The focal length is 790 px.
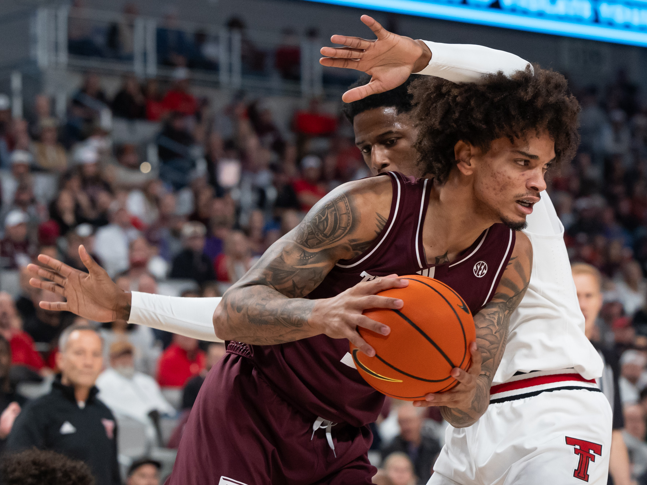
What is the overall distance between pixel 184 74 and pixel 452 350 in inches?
422

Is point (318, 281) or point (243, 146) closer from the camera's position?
point (318, 281)

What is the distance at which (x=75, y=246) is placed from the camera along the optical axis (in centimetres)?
808

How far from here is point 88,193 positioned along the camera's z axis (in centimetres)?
949

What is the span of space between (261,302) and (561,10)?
7.63m

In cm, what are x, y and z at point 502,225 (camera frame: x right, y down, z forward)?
(63, -6, 280)

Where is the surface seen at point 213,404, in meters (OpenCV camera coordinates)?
(-0.40, 0.59, 2.87)

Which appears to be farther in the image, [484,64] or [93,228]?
[93,228]

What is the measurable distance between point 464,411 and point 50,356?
5.08 meters

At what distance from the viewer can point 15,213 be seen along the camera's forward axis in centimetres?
839

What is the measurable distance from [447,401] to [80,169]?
8.15 metres

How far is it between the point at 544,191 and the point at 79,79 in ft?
33.8

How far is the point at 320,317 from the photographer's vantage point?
217 cm

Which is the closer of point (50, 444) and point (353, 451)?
point (353, 451)

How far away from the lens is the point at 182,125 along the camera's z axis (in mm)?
11737

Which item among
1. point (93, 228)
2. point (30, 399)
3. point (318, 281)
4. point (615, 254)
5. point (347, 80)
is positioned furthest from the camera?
point (347, 80)

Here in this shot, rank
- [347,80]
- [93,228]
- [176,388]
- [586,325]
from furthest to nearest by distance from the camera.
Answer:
[347,80], [93,228], [176,388], [586,325]

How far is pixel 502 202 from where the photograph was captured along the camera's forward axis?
8.61 ft

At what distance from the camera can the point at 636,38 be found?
9.32 meters

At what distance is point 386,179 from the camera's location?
265cm

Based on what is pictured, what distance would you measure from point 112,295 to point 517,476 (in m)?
1.69

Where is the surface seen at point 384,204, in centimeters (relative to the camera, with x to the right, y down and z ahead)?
(20, -12, 259)

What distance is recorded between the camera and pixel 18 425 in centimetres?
475
